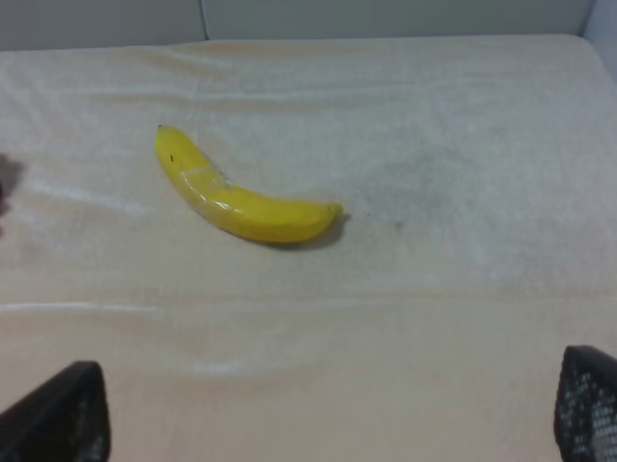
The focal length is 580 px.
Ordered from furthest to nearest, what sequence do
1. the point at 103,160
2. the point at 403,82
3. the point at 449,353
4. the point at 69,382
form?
1. the point at 403,82
2. the point at 103,160
3. the point at 449,353
4. the point at 69,382

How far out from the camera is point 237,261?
1.452 ft

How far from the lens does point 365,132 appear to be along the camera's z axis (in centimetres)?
54.9

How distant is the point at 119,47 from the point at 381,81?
0.29 m

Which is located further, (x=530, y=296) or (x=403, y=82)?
(x=403, y=82)

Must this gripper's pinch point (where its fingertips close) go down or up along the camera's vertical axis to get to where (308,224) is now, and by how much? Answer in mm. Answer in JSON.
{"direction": "up", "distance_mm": 38}

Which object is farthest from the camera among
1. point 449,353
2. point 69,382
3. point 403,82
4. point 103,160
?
point 403,82

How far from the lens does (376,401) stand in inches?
14.37

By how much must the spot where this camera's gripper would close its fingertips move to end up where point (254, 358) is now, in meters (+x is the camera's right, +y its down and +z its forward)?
(-0.039, 0.052, 0.267)

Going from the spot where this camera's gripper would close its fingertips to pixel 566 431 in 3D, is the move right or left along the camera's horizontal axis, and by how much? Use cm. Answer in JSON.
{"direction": "right", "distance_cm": 4.7}

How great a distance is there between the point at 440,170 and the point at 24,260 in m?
0.35

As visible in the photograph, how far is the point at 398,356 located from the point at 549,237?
16.6cm

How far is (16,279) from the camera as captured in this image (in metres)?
0.43

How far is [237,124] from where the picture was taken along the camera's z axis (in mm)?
558

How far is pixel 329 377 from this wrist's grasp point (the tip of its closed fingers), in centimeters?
26.4

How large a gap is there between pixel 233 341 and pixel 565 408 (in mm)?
300

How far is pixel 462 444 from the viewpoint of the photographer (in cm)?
34.7

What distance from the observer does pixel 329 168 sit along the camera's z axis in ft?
1.69

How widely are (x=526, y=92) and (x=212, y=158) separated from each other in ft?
1.06

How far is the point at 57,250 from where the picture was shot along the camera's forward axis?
45.1 centimetres

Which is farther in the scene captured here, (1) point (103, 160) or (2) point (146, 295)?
(1) point (103, 160)

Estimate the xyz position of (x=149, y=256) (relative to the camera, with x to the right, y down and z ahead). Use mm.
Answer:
(-120, 17, 447)

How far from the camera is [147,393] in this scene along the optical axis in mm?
371

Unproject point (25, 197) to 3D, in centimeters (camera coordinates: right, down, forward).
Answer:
(-23.3, -3.1, 48.7)

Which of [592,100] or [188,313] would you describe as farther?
[592,100]

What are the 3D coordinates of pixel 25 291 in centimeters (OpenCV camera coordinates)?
(-20.3, 4.1, 42.6)

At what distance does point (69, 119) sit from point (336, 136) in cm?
25.3
